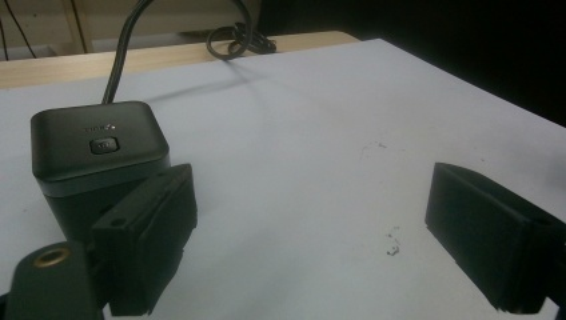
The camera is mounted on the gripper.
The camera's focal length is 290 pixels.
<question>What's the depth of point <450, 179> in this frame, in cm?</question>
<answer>Looks like 8.2 cm.</answer>
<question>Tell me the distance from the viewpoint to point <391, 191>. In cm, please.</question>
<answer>25.7 cm.</answer>
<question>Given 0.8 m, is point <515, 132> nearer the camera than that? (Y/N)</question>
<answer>Y</answer>
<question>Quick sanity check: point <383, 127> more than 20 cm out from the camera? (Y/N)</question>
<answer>Y</answer>
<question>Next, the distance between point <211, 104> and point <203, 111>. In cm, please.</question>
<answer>Close to 1.5 cm.</answer>
